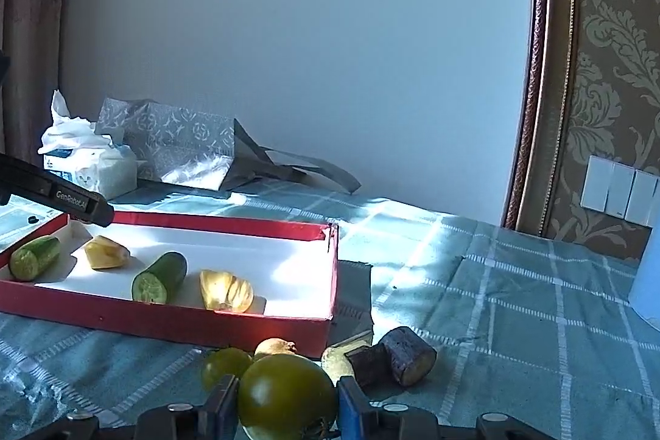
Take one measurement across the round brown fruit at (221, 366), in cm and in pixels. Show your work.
Real size: about 3.2 cm
Opposite edges: (200, 375), (248, 355)
Size in pixels = sqrt((248 - 200)^2 + (375 - 355)^2) = 52 px
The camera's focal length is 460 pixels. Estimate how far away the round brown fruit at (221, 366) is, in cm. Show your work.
Depth = focal length * real size / size in pixels = 460 * 3.2 / 52 = 28.3 cm
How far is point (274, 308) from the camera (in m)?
0.385
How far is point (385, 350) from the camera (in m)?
0.297
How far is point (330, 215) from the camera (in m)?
0.639
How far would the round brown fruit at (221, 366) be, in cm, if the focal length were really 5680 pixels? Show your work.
Depth = focal length * real size / size in pixels = 5680 * 3.2 / 52 = 349.5 cm
